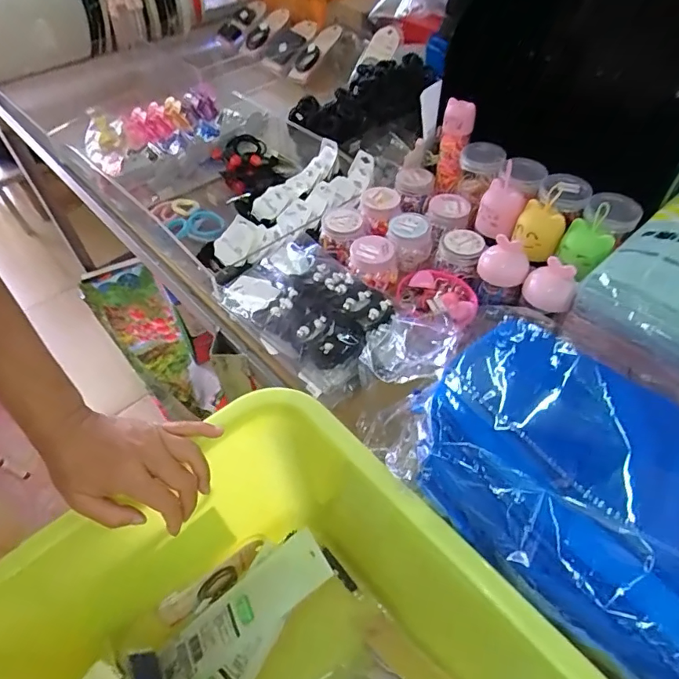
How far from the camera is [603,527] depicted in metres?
0.321

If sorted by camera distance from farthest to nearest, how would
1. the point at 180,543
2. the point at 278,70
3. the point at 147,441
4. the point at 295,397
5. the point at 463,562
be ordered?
the point at 278,70, the point at 180,543, the point at 295,397, the point at 147,441, the point at 463,562

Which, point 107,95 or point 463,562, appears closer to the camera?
point 463,562

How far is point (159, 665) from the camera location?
0.543m

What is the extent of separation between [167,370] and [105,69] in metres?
0.714

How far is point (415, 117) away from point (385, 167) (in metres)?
0.102

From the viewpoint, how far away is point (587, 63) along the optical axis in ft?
2.427

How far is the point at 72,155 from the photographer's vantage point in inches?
29.98

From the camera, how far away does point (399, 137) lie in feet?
2.472

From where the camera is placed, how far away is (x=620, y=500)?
332 mm

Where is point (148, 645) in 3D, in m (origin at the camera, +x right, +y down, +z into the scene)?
(-0.225, 0.361, 0.541)

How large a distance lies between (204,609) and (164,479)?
273 mm

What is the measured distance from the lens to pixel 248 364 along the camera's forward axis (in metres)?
0.501

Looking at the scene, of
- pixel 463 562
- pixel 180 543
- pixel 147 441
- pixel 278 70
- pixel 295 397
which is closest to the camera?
pixel 463 562

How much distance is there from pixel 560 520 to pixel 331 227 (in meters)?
0.409

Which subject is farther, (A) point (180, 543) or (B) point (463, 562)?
(A) point (180, 543)

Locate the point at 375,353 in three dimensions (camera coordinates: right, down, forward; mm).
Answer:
(34, 13, 435)

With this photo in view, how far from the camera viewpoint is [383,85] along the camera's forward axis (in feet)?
2.652

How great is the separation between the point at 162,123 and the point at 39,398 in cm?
62.2

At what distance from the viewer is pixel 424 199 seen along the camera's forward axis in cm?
64.2

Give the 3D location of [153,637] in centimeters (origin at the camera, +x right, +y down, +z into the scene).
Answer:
(-22.1, 35.4, 54.5)

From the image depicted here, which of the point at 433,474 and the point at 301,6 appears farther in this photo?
the point at 301,6

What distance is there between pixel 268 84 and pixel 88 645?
3.539 feet
